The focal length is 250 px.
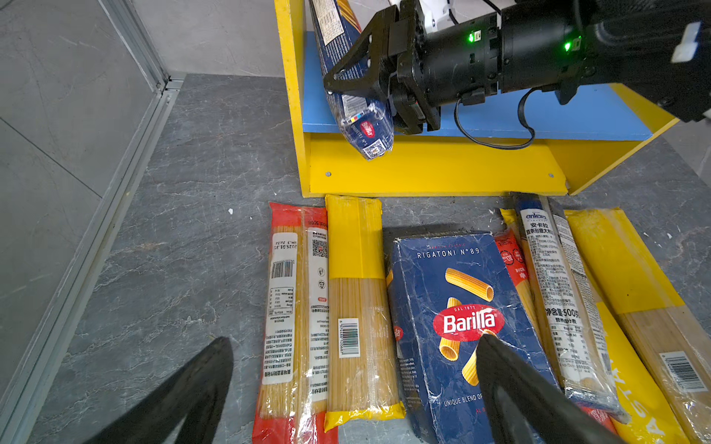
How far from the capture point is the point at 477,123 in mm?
321

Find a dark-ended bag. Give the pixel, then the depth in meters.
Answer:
[557,288], 0.318 meters

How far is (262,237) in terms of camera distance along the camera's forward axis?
0.370m

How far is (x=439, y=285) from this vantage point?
0.297 meters

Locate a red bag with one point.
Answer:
(511, 261)

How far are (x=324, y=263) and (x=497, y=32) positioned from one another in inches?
11.18

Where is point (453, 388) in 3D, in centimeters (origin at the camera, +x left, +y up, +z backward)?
(-9.7, -16.2, -24.6)

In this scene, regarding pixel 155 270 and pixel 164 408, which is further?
pixel 155 270

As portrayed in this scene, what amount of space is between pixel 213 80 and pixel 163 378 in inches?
20.13

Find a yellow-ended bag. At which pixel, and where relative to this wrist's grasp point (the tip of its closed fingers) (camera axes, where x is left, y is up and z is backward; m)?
[357,307], offset (-0.004, -0.057, -0.210)

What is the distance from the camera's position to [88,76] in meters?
0.397

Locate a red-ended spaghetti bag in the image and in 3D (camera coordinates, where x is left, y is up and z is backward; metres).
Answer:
[293, 307], at (0.074, -0.105, -0.295)

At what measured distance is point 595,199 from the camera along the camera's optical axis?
18.52 inches

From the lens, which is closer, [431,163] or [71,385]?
[71,385]

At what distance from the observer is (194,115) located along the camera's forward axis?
475 mm

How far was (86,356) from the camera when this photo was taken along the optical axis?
283 mm

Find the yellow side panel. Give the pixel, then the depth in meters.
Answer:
(293, 96), 0.257 meters

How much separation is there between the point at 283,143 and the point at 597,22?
1.372ft

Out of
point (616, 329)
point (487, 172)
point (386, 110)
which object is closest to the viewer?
point (386, 110)

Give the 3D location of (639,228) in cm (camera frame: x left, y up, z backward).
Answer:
(-51.6, -2.7, -45.0)

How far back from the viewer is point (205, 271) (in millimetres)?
340

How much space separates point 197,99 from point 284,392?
0.515 metres
